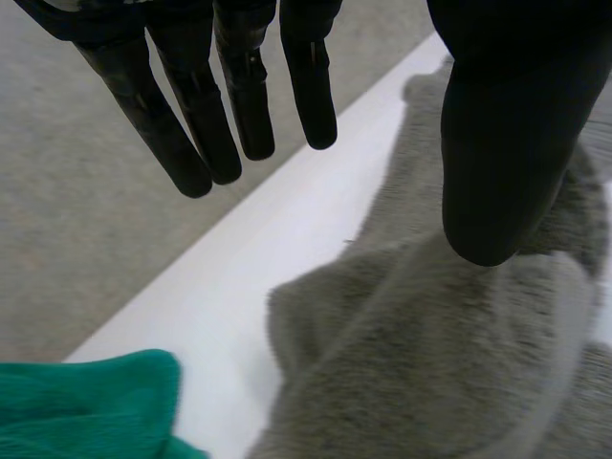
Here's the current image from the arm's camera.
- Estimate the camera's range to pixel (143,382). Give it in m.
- Depth: 0.354 metres.
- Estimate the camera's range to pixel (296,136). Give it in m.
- Depth: 0.728 metres.
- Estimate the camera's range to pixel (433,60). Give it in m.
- Depth: 0.741 metres.
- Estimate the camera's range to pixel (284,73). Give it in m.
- Depth: 0.681 metres.
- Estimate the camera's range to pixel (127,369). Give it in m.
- Depth: 0.360 metres.
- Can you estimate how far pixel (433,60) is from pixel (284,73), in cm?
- roughly 30.3 centimetres
